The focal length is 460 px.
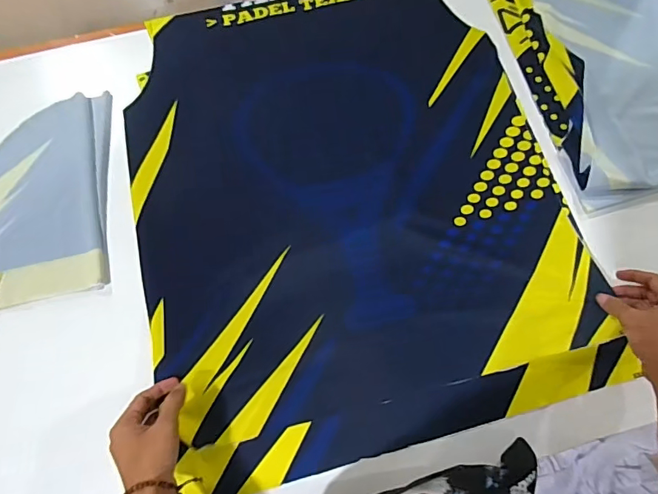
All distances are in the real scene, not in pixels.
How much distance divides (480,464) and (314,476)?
0.657ft

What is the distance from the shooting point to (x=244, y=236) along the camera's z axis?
63.9 cm

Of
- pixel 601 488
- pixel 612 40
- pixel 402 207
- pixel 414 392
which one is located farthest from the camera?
pixel 601 488

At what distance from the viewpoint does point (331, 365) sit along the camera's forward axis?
599 mm

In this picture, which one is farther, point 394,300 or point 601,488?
point 601,488

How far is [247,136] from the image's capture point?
2.212 feet

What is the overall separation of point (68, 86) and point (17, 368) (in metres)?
0.510

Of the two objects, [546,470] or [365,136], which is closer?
[365,136]

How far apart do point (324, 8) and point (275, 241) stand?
0.412 m

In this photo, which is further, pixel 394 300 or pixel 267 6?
pixel 267 6

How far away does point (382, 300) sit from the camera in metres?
0.614

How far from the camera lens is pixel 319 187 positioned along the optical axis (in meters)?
0.651

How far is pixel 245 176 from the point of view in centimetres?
66.0

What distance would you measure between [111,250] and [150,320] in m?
0.116

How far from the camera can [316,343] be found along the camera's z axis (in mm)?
606

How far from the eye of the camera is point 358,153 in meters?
0.661

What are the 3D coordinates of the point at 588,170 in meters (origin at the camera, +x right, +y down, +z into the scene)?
(0.376, -0.110, 0.644)

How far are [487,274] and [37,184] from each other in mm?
645

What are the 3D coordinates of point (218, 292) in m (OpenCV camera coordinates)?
(-0.146, 0.061, 0.621)

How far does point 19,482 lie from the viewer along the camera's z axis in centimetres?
58.5

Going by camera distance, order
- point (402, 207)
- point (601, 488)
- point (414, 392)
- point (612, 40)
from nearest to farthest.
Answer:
1. point (414, 392)
2. point (402, 207)
3. point (612, 40)
4. point (601, 488)

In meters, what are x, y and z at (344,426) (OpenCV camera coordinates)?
(0.021, 0.225, 0.581)

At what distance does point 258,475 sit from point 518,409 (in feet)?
1.085
